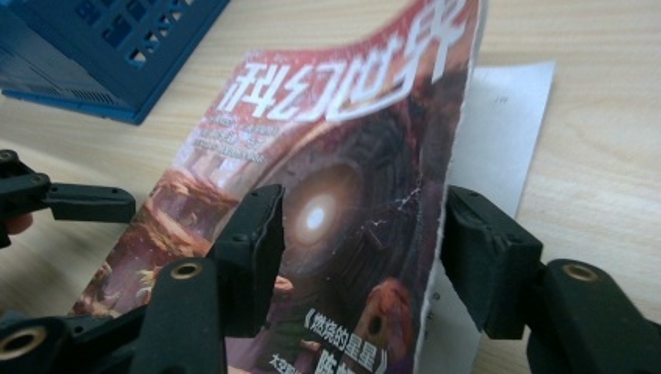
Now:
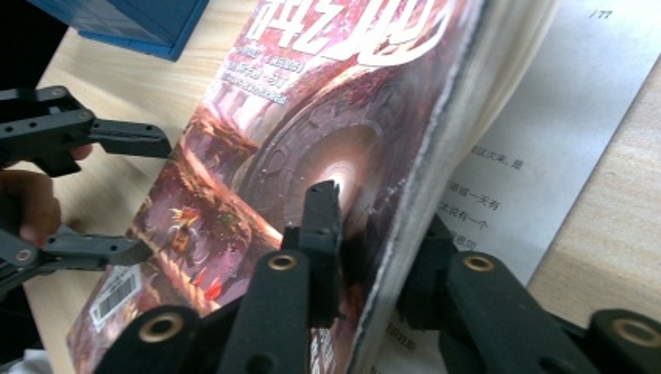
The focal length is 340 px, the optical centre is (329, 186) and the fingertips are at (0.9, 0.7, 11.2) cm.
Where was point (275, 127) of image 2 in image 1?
[254, 181]
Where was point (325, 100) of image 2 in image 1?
[300, 152]
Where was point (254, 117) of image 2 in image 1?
[233, 176]
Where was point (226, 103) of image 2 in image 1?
[201, 165]
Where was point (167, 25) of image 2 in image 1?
[136, 92]
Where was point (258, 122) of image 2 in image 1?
[237, 179]
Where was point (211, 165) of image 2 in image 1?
[187, 223]
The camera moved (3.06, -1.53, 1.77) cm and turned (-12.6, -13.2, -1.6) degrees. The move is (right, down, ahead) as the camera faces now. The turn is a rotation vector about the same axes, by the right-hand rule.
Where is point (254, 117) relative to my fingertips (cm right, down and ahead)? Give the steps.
Same point in image 1: (233, 176)
Lens distortion: small
Corrected for the turn = (233, 176) rotated by (12.6, 13.2, 1.6) degrees = (314, 99)
Shift in x = 314 - 254 = 60 px
Pixels from centre = 314 - 329 = -15 px
Depth = (focal length × move right - pixels from centre × move ahead) / shift = (340 × 3.06 - (-15) × 1.77) / 60 = (1040.4 - (-26.55)) / 60 = 1066.95 / 60 = 17.8 cm
Right of the camera = (x - centre x) × depth / focal length = (254 - 329) × 17.8 / 340 = -3.9 cm
Down from the camera = (y - centre y) × depth / focal length = (117 - 186) × 17.8 / 340 = -3.6 cm
Offset = (right, down, depth) - fingertips = (-3.9, -3.6, 17.8) - (0.9, 0.7, 11.2) = (-4.8, -4.3, 6.6) cm
If I closed now, would that point be between the fingertips? no
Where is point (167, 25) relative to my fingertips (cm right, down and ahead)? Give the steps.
Same point in image 1: (136, 92)
Lens distortion: small
Corrected for the turn = (136, 92) rotated by (12.6, 13.2, 1.6) degrees = (221, 14)
Shift in x = 221 - 167 = 54 px
Pixels from centre = 221 - 329 = -108 px
Depth = (focal length × move right - pixels from centre × move ahead) / shift = (340 × 3.06 - (-108) × 1.77) / 54 = (1040.4 - (-191.16)) / 54 = 1231.56 / 54 = 22.8 cm
Right of the camera ≈ -11.0 cm
Down from the camera ≈ -10.9 cm
Offset = (right, down, depth) - fingertips = (-11.0, -10.9, 22.8) - (0.9, 0.7, 11.2) = (-11.9, -11.6, 11.6) cm
If I closed now, would that point be between the fingertips? no
